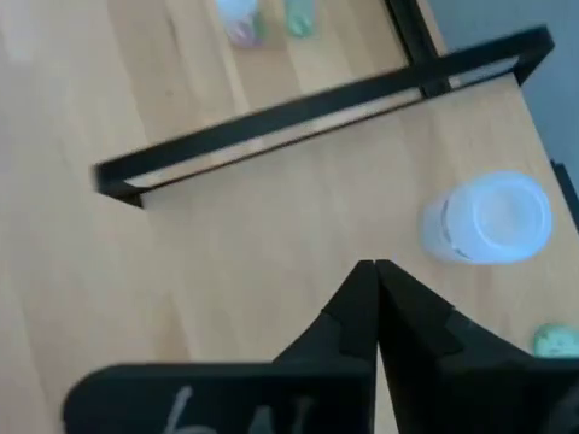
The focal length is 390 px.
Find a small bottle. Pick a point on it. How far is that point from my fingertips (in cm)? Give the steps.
Where the fingertips would meet: at (375, 282), depth ≈ 10.9 cm
Small bottle: at (244, 29), depth ≈ 32.4 cm
Forward = object depth - fingertip depth = 32.4 - 10.9 = 21.5 cm
Right of the fingertips ≈ -8.8 cm
Down from the fingertips ≈ -17.3 cm
Distance = sqrt(forward^2 + right^2 + down^2) = sqrt(21.5^2 + (-8.8)^2 + (-17.3)^2) = 29.0 cm
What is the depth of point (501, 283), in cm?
18.6
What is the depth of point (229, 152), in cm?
19.2
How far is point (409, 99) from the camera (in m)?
0.200
